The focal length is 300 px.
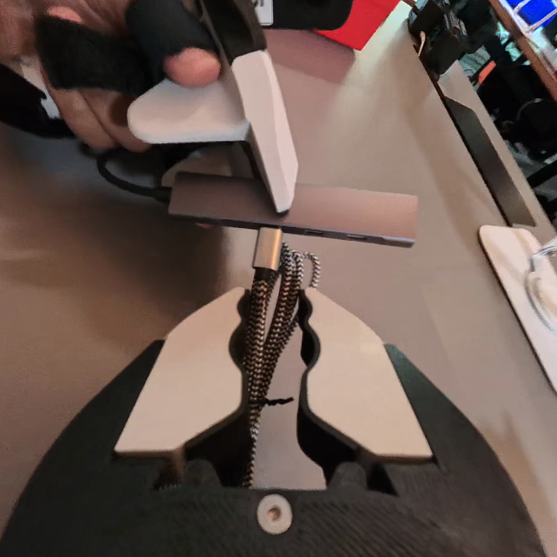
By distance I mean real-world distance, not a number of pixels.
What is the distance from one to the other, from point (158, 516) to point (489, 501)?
2.38 inches

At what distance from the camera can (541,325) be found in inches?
13.98

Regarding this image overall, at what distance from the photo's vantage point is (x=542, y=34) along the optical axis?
6.101 feet

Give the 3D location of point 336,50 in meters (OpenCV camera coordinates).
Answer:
(0.075, -0.288, 0.419)

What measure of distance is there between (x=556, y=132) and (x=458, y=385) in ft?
6.041

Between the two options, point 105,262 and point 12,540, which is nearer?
point 12,540

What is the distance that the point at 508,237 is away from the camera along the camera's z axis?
418mm

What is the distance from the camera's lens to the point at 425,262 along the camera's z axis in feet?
0.999

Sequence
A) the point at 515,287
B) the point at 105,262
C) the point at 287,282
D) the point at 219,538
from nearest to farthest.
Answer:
1. the point at 219,538
2. the point at 287,282
3. the point at 105,262
4. the point at 515,287

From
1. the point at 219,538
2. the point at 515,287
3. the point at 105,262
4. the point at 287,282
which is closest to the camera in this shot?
the point at 219,538

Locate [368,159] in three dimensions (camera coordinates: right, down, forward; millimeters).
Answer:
(96, -124, 338)

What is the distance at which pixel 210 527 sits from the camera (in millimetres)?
44

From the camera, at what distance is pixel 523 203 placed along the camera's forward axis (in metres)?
0.516

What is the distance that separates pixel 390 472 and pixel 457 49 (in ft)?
2.288

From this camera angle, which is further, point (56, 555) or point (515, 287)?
point (515, 287)

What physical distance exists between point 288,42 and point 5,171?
0.328m

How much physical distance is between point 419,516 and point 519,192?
0.645 metres

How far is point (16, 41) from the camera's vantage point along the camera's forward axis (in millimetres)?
147

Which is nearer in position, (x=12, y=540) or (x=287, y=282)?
(x=12, y=540)

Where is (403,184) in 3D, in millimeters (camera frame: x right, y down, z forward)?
(140, -101, 350)

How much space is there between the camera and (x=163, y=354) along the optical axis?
3.43 inches

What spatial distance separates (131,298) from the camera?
0.515 feet

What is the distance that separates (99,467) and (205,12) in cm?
15.9
